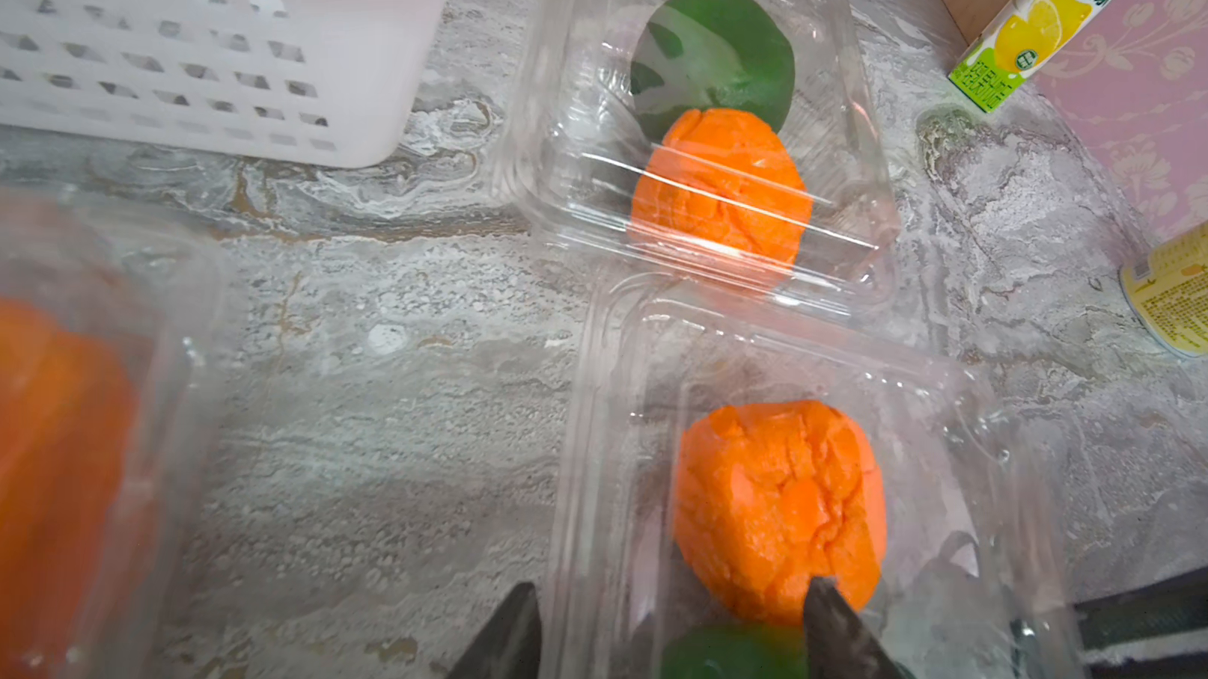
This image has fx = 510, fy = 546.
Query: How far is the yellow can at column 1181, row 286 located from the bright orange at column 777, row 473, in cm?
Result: 36.2
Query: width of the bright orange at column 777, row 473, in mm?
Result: 59
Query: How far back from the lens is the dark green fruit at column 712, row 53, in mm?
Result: 210
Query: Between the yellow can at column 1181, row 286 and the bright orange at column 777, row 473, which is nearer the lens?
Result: bright orange
